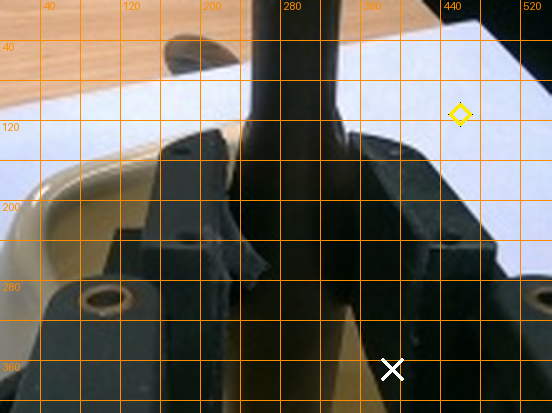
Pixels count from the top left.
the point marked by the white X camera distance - 9.1 cm
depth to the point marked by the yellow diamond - 42.6 cm
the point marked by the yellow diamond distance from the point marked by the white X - 35.5 cm
